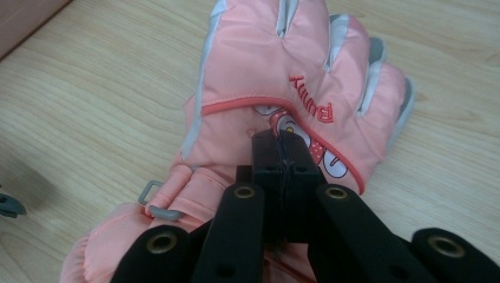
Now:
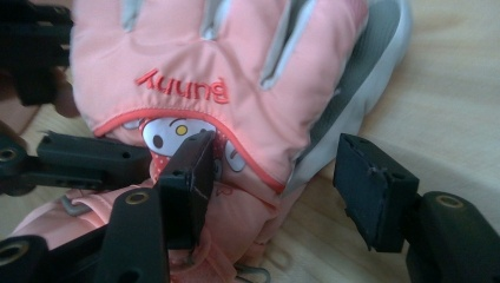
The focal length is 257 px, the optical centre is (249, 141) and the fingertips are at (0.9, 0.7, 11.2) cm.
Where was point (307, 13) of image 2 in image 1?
[377, 73]
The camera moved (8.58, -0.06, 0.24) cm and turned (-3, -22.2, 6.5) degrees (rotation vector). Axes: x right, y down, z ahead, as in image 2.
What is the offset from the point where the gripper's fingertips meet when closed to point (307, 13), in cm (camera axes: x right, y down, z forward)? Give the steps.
In image 1: (377, 73)
Lens distortion: small
With the camera's turn undone = (377, 73) rotated by (3, 22.2, -6.5) degrees = (532, 5)
Parallax in x = 532 - 307 = 225 px
Pixels from centre = 532 - 249 = 283 px
Depth = (focal length * move right - pixels from centre * move ahead) / parallax = (257 * 8.58 - 283 * 0.24) / 225 = (2205.06 - 67.92) / 225 = 2137.14 / 225 = 9.5 cm
Right of the camera = (x - centre x) * depth / focal length = (307 - 249) * 9.5 / 257 = 2.1 cm
Down from the camera = (y - centre y) * depth / focal length = (13 - 141) * 9.5 / 257 = -4.7 cm
Offset = (right, down, depth) - fingertips = (2.1, -4.7, 9.5) - (0.9, 0.7, 11.2) = (1.2, -5.4, -1.7) cm
Between the fingers? no
